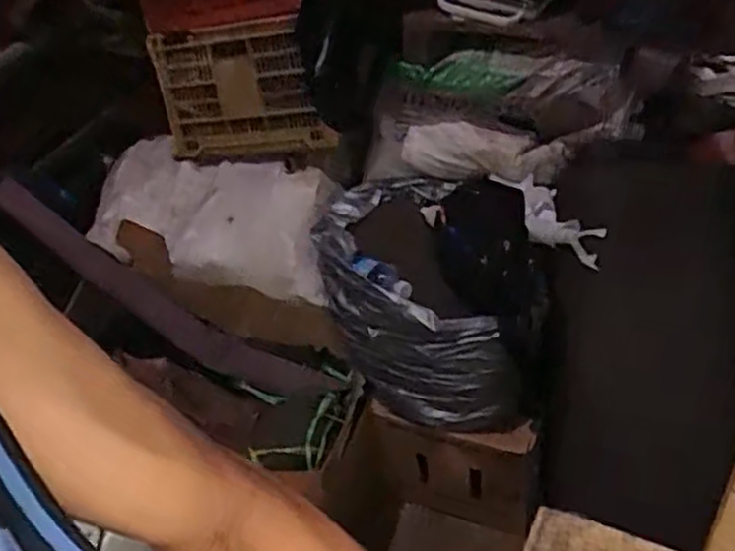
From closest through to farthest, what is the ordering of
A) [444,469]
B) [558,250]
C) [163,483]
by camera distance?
1. [163,483]
2. [558,250]
3. [444,469]

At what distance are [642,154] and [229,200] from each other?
93.3cm

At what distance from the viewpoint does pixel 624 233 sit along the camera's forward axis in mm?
1382

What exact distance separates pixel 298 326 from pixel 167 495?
4.228 ft

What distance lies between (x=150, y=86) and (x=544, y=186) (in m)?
0.987

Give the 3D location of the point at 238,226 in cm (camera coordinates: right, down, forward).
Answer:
(-30.3, -11.5, 169.1)

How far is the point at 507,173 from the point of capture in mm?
1460

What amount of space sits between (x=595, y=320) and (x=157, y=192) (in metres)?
1.071

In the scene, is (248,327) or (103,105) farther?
(103,105)

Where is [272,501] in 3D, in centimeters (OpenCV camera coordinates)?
(-4.8, 11.5, 36.3)

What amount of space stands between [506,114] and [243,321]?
732mm

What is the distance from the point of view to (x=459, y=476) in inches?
58.18

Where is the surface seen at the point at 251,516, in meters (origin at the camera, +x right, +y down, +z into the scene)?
(-0.057, 0.119, 0.354)

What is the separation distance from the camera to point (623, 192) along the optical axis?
53.40 inches

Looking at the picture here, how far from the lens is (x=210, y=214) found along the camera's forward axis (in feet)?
5.659

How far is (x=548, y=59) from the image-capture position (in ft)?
4.395

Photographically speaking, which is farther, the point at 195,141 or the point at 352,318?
the point at 195,141

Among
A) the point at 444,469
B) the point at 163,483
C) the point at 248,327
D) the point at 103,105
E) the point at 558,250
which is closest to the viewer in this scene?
the point at 163,483

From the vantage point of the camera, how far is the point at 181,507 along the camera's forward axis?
322mm

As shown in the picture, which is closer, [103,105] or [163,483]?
[163,483]

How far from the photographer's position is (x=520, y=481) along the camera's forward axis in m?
1.501

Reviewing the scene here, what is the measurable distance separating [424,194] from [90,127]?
903 millimetres

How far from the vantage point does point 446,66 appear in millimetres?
1364
